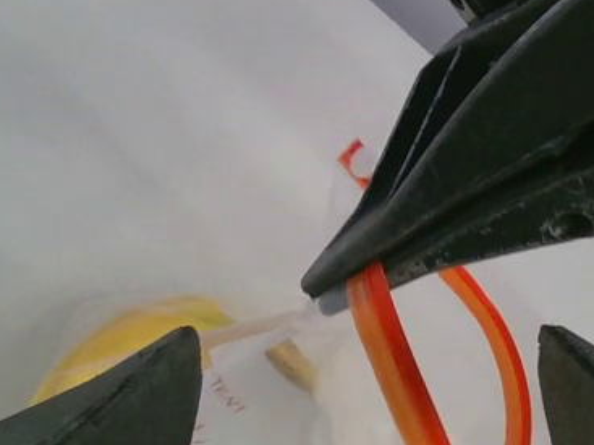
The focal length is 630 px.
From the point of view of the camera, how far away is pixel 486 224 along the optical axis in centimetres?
14.0

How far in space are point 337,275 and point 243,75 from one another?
434 mm

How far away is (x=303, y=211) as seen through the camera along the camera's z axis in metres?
0.50

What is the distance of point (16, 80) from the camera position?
1.631 ft

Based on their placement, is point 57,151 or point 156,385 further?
point 57,151

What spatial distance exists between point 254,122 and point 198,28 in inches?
4.59

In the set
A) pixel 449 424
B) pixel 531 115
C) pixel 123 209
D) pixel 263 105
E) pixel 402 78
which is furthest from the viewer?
pixel 402 78

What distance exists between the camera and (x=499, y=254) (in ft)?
0.48

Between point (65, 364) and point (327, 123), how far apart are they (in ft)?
1.03

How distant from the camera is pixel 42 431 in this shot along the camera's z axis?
9.0 cm

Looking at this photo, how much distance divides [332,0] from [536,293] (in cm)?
38.0

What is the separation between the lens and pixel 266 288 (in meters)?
0.45

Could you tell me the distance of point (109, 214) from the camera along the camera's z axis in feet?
1.47

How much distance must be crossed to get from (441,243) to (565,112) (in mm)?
46

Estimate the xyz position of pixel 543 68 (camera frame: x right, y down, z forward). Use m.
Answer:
(0.044, -0.028, 0.110)

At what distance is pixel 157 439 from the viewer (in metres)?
0.12

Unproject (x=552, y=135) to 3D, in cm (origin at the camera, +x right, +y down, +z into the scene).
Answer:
(5.0, -1.7, 11.8)

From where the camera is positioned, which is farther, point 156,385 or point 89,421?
point 156,385

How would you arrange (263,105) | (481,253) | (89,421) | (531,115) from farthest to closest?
1. (263,105)
2. (481,253)
3. (531,115)
4. (89,421)

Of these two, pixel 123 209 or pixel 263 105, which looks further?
pixel 263 105

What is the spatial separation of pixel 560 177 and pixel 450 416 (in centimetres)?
34.0

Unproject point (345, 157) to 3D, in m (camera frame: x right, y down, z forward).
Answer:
(0.043, -0.056, 0.551)

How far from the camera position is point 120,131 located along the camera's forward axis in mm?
496
